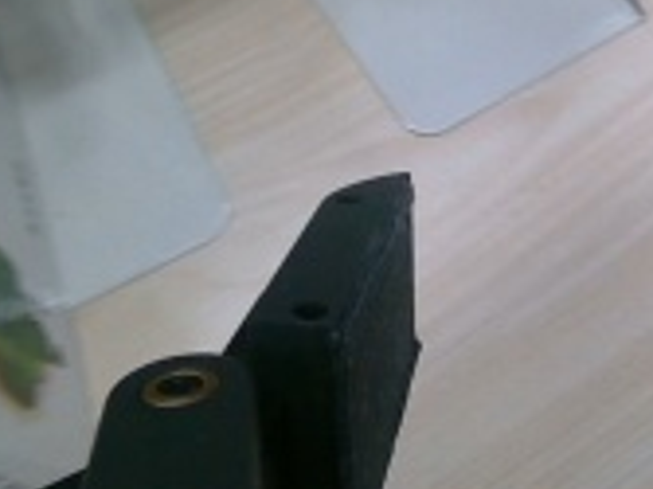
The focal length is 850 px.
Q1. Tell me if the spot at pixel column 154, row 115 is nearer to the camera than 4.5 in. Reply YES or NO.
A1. NO

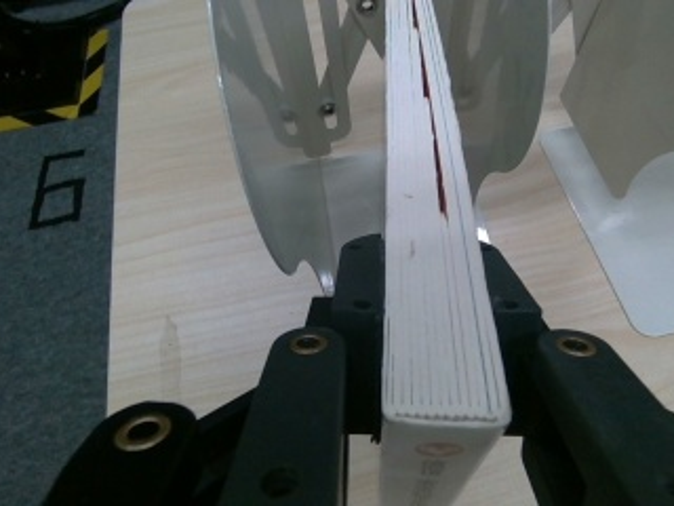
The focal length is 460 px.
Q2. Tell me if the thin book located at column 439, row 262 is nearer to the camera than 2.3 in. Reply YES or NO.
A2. NO

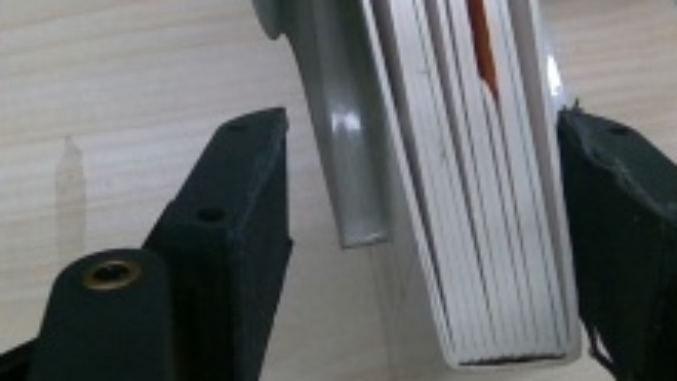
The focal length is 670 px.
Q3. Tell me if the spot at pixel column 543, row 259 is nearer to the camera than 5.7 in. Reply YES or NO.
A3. YES

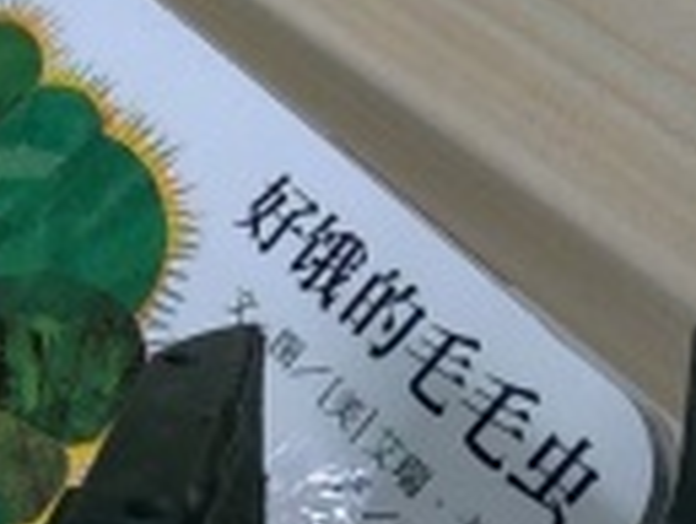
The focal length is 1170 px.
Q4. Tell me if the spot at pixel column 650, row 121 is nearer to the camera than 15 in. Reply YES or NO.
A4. YES

